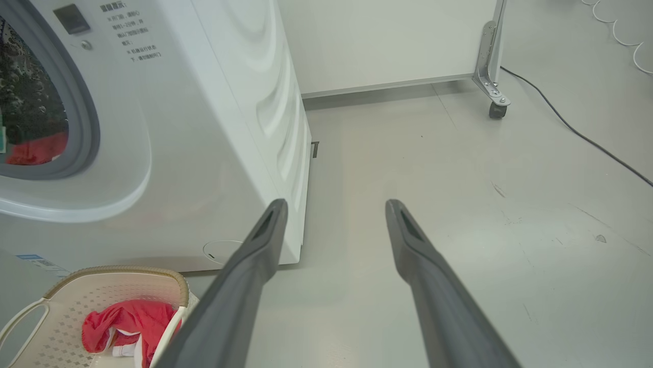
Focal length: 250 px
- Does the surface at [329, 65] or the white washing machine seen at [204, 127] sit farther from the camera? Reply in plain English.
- It would be the surface at [329, 65].
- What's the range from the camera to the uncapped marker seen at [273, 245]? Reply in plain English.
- No uncapped marker in view, so I can't say.
